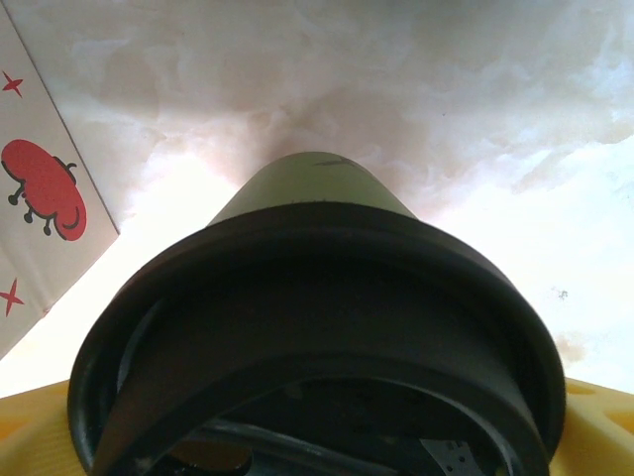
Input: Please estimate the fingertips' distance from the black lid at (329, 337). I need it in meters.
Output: 0.050m from the fingertips.
